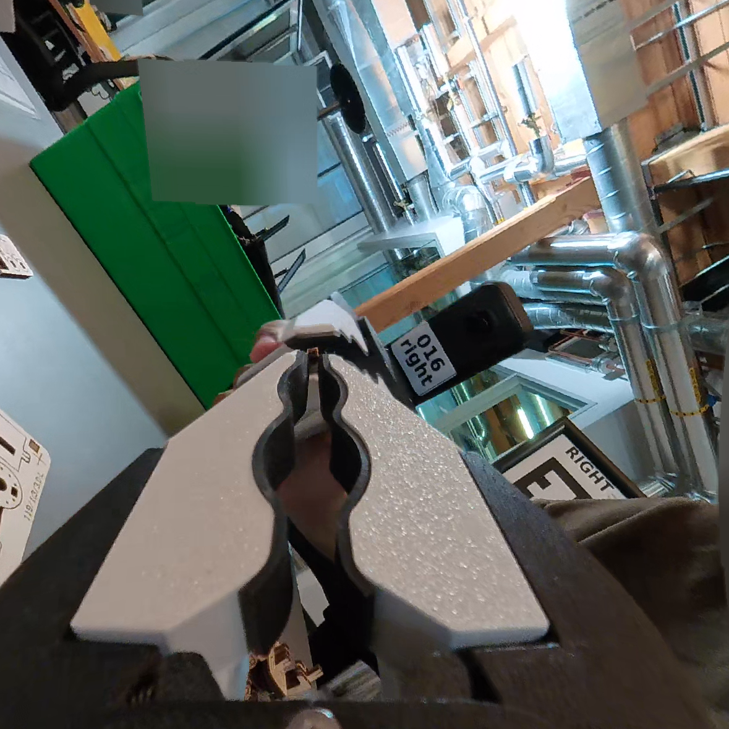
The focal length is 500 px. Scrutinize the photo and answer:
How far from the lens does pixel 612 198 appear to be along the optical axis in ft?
9.146

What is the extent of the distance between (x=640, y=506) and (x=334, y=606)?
0.272m

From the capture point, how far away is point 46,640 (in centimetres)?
5.7

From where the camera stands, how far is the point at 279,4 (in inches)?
42.81

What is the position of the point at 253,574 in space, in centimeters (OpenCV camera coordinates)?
(-1.6, 3.0, 6.7)

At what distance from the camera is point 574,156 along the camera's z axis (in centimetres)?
310.4

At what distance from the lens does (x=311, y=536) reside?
327 mm

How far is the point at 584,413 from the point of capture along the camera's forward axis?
3.403 meters

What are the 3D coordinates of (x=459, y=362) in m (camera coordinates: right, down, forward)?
(0.055, 0.001, 0.310)

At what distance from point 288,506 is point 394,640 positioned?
0.808ft

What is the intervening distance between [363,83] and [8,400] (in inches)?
224.55

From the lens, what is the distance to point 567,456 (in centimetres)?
90.8

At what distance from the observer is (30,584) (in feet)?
0.209

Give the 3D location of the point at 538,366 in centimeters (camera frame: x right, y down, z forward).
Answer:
(142.0, 5.3, 432.0)

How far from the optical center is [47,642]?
2.23 inches
